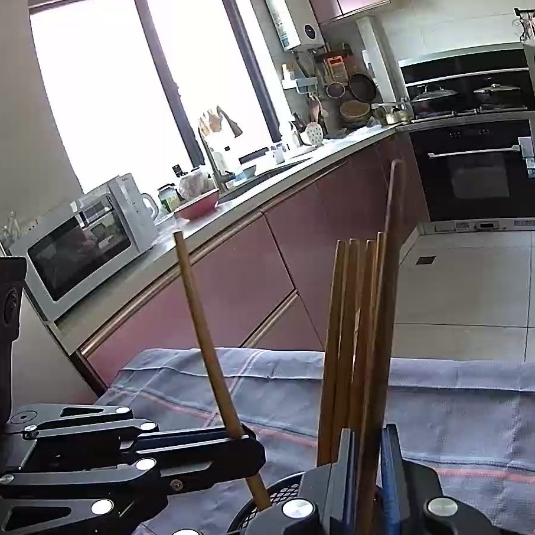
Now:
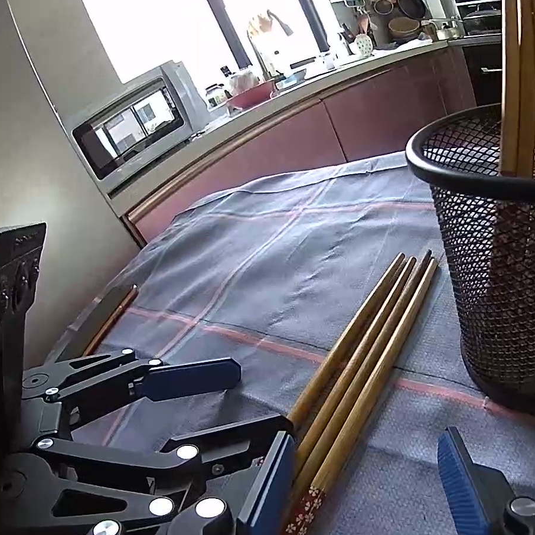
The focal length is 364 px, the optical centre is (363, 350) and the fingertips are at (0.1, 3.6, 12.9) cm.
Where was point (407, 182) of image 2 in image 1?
[299, 401]
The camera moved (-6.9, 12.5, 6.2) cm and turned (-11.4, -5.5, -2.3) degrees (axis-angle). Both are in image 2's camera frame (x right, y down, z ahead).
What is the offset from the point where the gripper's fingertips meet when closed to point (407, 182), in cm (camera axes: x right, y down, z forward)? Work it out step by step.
Match in image 1: (299, 401)
Lens distortion: too large to triangulate
Depth by eye: about 29.3 cm
Right of the camera: about 3.9 cm
Down from the camera: about -14.8 cm
From the fingertips = (right, down, depth) - fingertips = (3.9, -14.8, 29.3) - (0.1, 3.6, 12.9) = (3.8, -18.4, 16.4) cm
Is that point where the fingertips would close? no
